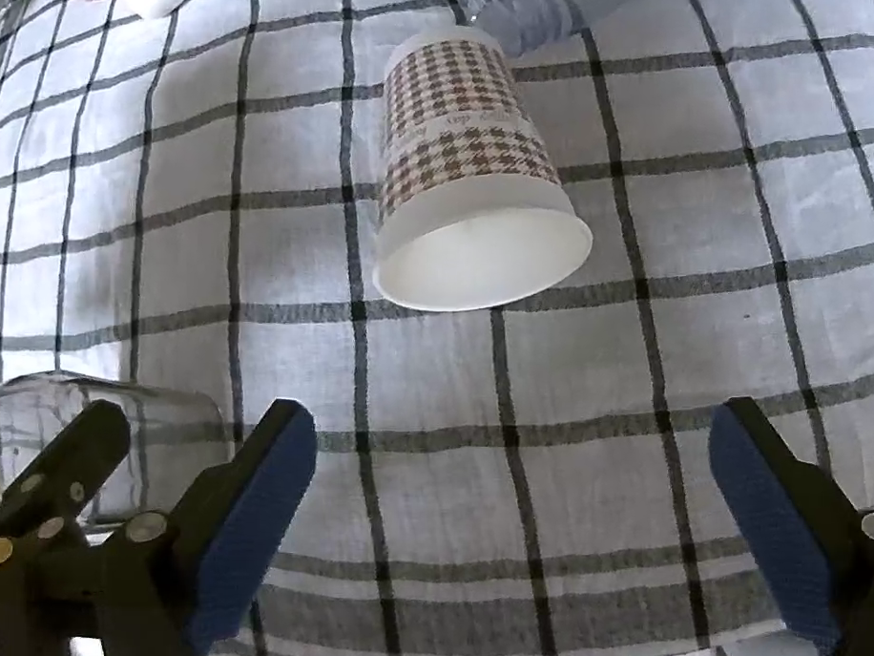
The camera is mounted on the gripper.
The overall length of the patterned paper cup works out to 0.102 m.
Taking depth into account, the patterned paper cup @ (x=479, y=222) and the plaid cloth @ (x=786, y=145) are 0.152 m apart.
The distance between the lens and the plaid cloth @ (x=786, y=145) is 0.239 m.
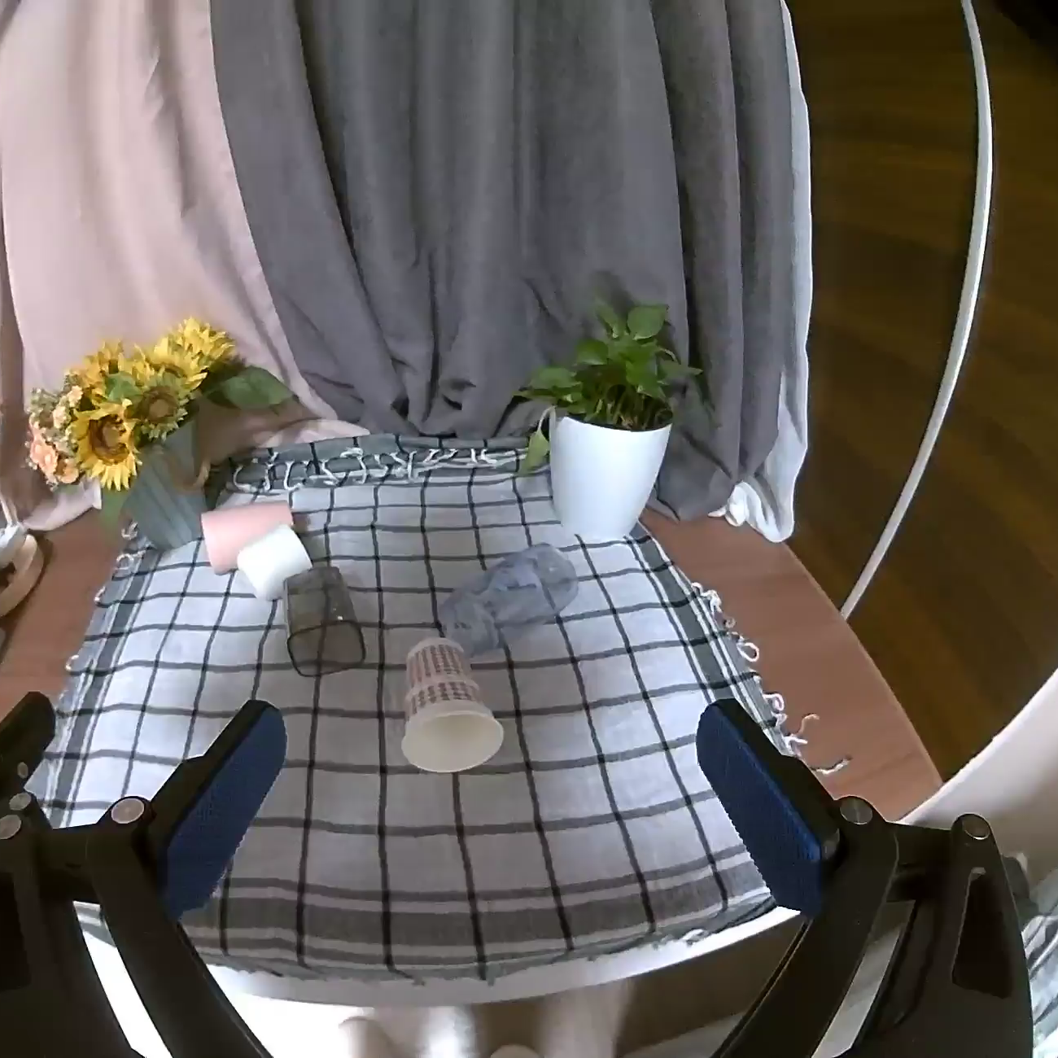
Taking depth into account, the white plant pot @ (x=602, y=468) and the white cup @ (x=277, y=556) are 0.353 m apart.
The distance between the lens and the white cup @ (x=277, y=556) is 0.479 m.
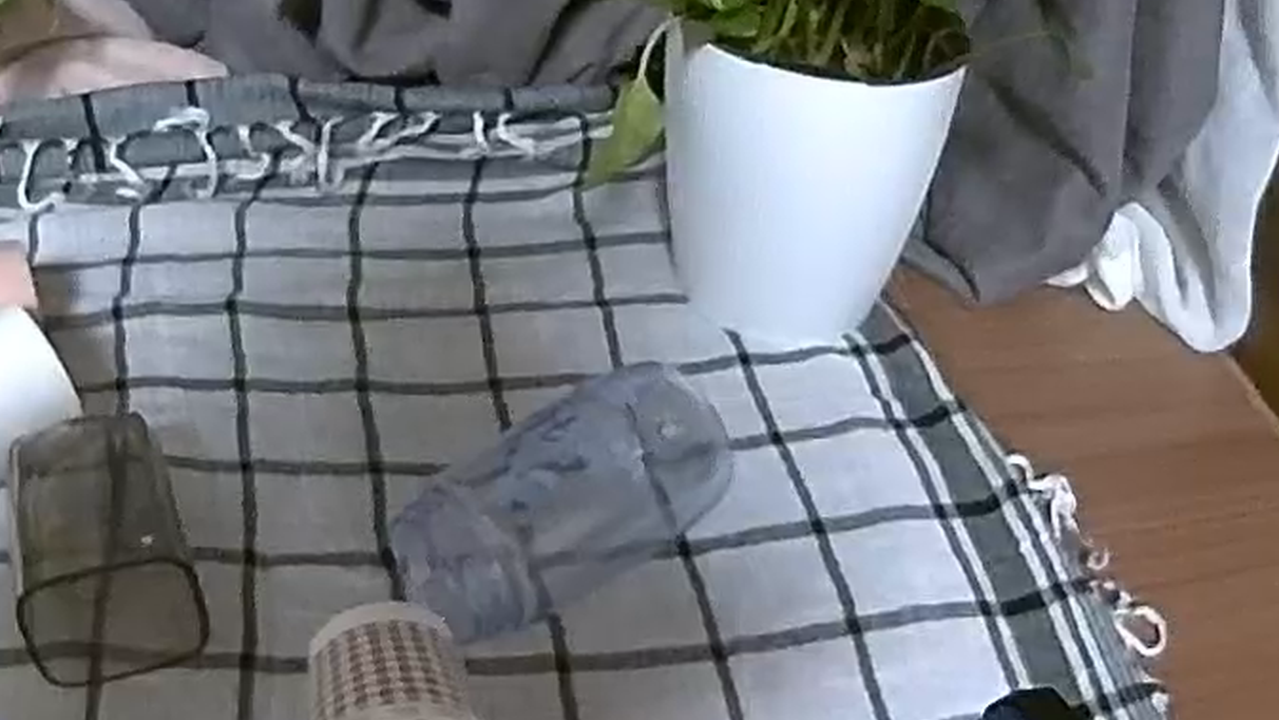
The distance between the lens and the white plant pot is 0.495 m.
